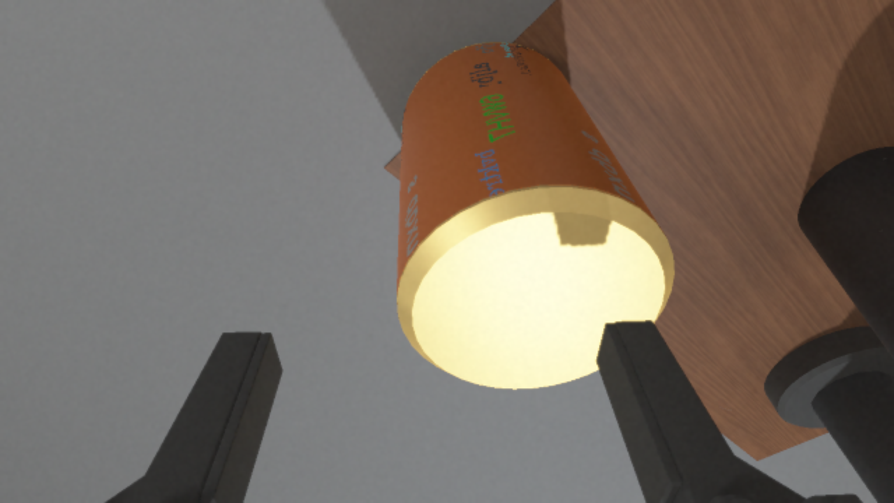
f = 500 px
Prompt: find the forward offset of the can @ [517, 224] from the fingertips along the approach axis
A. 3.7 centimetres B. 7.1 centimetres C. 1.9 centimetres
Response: C.

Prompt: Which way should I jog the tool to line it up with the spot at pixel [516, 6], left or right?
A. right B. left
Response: A.

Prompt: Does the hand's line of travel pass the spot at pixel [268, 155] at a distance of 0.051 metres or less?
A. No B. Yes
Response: A.

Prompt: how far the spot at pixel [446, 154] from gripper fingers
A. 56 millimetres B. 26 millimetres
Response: A.

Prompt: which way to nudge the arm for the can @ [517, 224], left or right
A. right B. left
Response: A.

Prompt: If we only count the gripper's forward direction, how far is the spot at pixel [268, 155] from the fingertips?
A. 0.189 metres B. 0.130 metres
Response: B.

